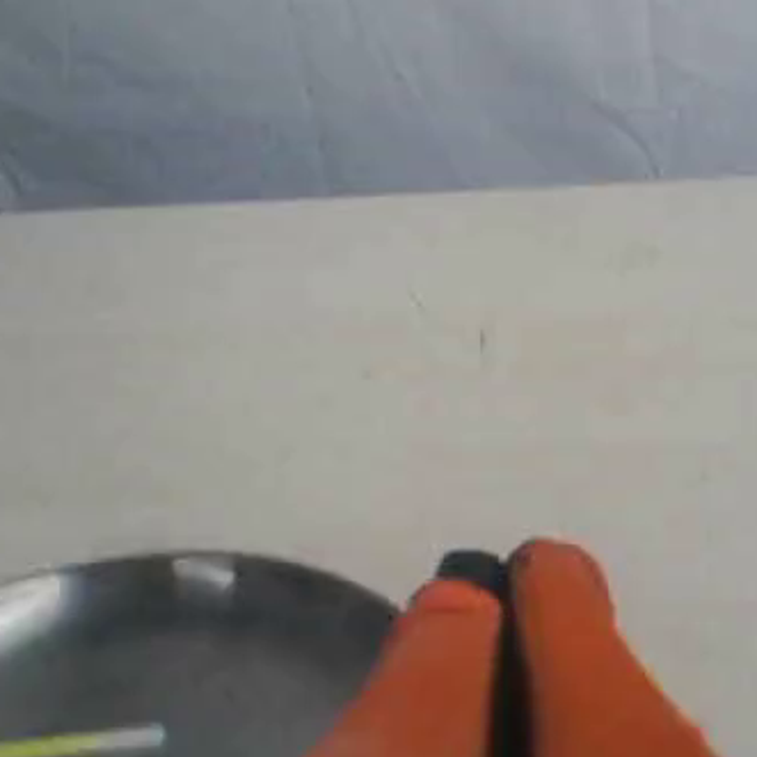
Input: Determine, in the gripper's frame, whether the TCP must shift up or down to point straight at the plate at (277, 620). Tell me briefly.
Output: It's down.
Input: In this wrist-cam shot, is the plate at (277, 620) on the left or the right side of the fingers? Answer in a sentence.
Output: With respect to the fingers, the plate at (277, 620) is located on the left.
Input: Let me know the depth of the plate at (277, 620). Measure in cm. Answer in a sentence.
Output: Seen from the camera, the plate at (277, 620) lies at a depth of 39.0 cm.
